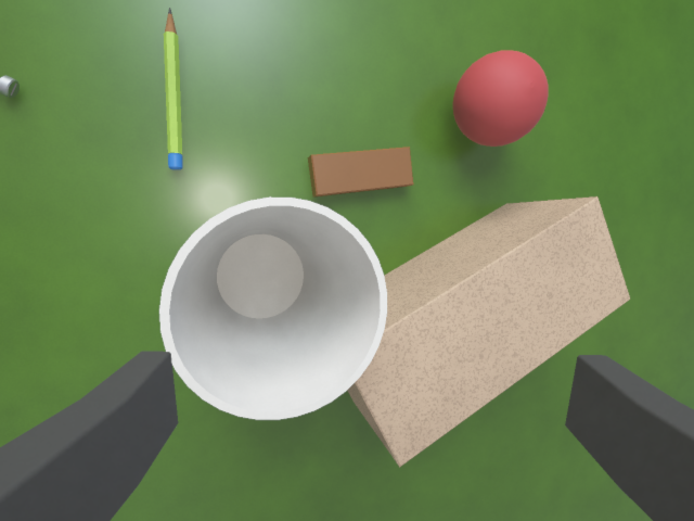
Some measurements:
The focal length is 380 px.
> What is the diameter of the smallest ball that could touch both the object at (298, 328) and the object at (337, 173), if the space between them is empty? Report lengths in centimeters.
around 3 cm
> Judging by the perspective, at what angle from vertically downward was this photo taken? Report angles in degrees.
around 18°
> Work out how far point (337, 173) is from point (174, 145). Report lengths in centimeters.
around 9 cm
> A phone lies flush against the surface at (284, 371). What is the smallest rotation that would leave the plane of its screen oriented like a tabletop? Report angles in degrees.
around 83°
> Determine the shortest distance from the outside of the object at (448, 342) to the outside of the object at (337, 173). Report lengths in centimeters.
around 5 cm
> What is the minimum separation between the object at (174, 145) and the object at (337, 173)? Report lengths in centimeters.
around 7 cm
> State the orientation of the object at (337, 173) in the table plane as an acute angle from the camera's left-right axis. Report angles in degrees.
around 8°
